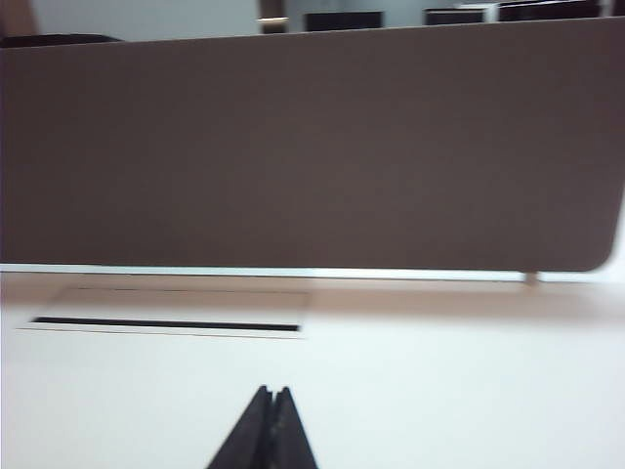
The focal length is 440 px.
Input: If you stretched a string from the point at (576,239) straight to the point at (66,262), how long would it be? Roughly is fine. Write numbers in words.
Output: seventy-five centimetres
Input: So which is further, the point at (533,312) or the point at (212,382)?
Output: the point at (533,312)
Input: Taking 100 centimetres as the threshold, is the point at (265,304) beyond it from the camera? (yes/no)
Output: no
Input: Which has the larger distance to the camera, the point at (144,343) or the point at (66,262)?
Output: the point at (66,262)
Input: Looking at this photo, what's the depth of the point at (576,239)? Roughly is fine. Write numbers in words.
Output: fifty-eight centimetres
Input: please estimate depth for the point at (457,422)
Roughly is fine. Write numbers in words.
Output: forty-three centimetres
